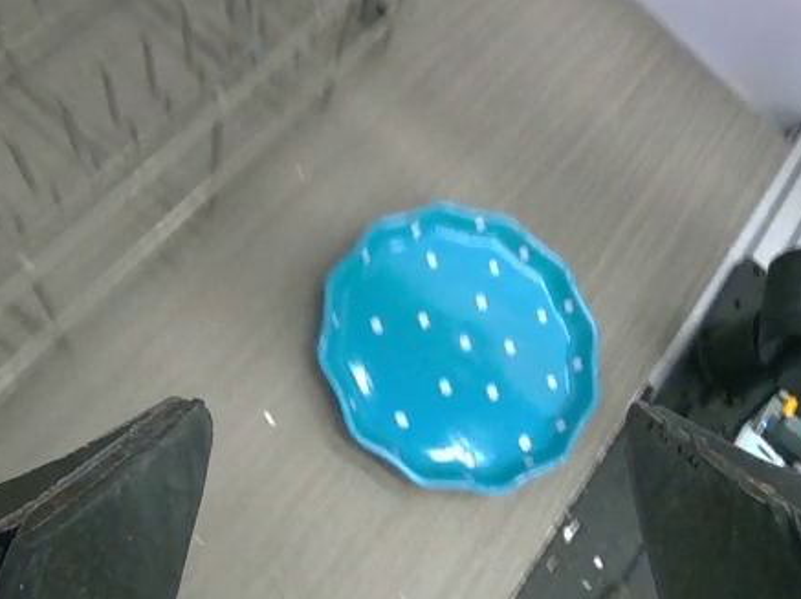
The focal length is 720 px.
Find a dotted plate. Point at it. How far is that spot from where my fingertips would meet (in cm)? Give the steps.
Where the fingertips would meet: pixel (416, 412), depth ≈ 14.9 cm
Dotted plate: pixel (457, 348), depth ≈ 48.3 cm
Forward = object depth - fingertip depth = 48.3 - 14.9 = 33.4 cm
Right of the fingertips ≈ 2.0 cm
Down from the fingertips ≈ -0.2 cm
Straight-line distance = sqrt(forward^2 + right^2 + down^2) = sqrt(33.4^2 + 2.0^2 + (-0.2)^2) = 33.5 cm
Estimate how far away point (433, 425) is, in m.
0.462
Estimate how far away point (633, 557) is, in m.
0.489
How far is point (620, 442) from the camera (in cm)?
51.3
